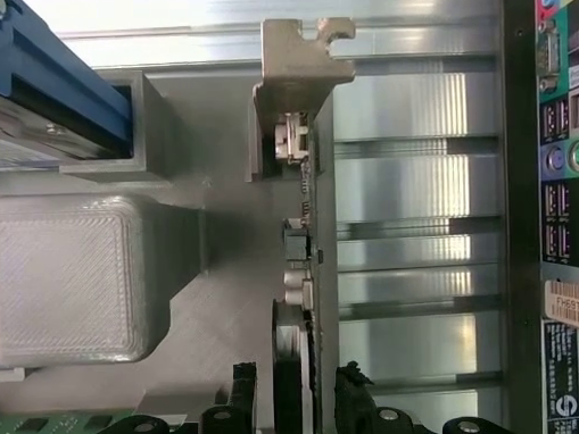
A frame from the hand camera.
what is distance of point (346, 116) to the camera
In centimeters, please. 22.1
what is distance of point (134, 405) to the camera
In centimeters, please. 20.7
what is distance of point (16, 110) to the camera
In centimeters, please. 10.3
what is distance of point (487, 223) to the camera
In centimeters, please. 22.4
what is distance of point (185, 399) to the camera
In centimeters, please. 20.3
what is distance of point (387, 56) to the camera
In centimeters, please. 22.2
